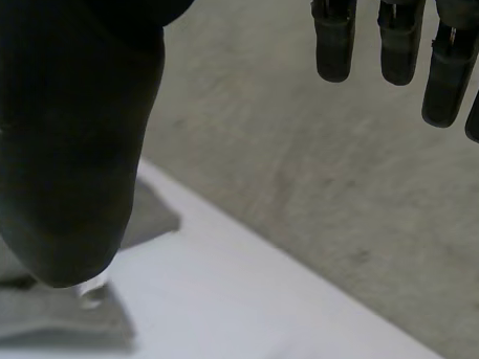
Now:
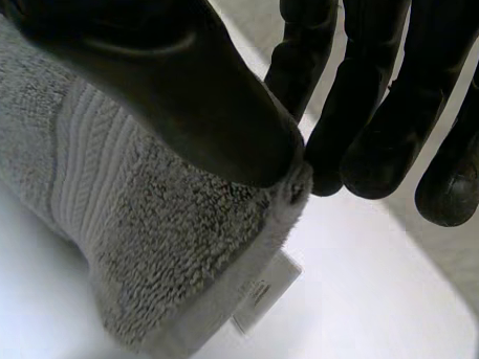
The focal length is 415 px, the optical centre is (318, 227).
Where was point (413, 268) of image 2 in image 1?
out of view
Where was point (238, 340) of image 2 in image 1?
out of view
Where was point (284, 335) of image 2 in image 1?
out of view
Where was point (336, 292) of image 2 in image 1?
out of view
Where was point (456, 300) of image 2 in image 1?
out of view
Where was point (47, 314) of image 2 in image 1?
out of view
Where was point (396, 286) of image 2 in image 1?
out of view
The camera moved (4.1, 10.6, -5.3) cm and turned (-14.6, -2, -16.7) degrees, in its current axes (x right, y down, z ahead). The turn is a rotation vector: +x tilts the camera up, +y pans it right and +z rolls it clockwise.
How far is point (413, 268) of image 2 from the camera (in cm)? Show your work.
In image 1: out of view, so can't triangulate
Depth by eye ≈ 67.0 cm
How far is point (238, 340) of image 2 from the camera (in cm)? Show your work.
In image 1: out of view, so can't triangulate
Depth by eye ≈ 32.4 cm
